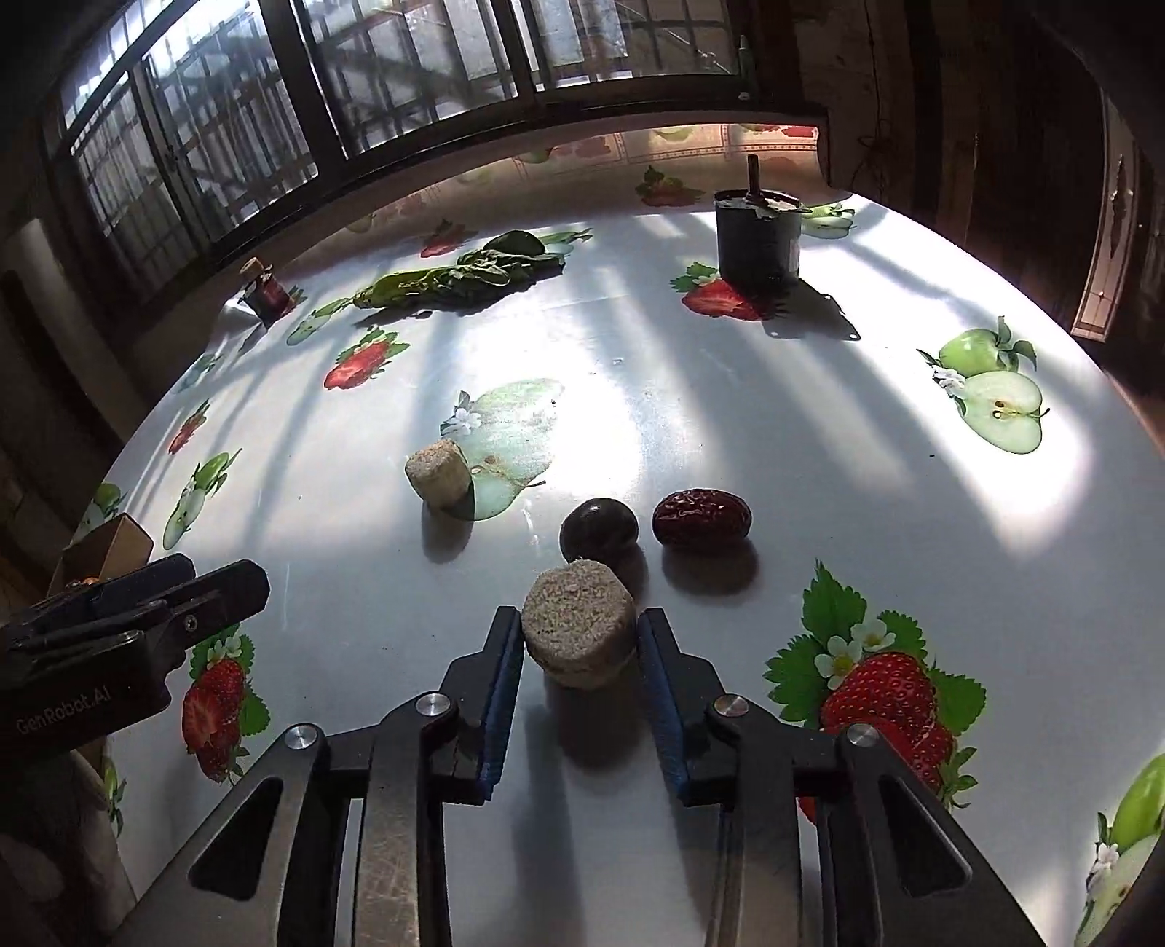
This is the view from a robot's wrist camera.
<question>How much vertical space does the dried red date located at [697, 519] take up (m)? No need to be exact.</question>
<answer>0.02 metres</answer>
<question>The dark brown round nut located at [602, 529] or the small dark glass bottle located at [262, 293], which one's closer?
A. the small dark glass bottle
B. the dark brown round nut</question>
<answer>B. the dark brown round nut</answer>
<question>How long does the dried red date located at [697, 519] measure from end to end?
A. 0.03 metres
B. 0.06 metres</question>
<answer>A. 0.03 metres</answer>
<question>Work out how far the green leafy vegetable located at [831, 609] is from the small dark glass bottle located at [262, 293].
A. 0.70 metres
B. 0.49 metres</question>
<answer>A. 0.70 metres</answer>
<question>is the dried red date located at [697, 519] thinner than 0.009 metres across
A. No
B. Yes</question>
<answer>A. No</answer>
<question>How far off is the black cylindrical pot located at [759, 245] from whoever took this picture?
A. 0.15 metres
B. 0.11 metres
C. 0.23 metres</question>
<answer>C. 0.23 metres</answer>
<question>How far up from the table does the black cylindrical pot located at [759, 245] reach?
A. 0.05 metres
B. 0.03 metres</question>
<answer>A. 0.05 metres</answer>
